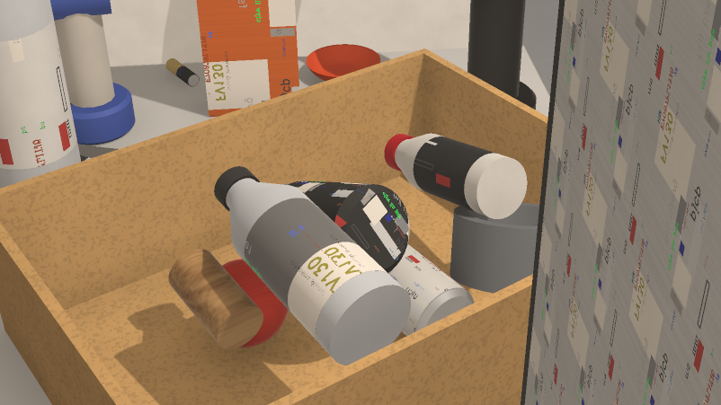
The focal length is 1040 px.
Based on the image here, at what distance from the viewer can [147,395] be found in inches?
28.36

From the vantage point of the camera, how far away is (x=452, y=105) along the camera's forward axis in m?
0.888

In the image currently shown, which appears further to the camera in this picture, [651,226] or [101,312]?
[101,312]

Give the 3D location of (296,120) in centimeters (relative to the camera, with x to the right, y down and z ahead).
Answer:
(-5.3, -6.7, 84.8)

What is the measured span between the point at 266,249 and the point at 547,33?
2.350 meters

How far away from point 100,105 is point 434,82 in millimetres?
335

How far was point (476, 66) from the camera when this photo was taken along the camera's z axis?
98.0 cm

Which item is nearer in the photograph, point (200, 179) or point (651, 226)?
point (651, 226)

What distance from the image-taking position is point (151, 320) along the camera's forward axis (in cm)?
78.7

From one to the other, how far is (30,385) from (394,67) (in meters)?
0.389

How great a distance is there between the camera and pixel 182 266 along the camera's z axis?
0.703 m

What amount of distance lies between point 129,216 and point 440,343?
304mm

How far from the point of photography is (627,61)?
309 millimetres

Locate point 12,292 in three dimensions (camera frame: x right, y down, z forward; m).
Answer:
(-0.235, 0.061, 0.701)

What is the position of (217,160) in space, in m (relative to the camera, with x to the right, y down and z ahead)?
(-0.113, -0.033, 0.819)

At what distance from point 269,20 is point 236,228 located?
0.385 m

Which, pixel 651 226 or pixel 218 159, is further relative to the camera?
pixel 218 159

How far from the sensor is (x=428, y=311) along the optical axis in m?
0.722

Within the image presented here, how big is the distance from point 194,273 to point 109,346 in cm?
11.5

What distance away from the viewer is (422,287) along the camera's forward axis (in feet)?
2.405

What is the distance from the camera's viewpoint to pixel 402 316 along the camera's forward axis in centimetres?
63.3
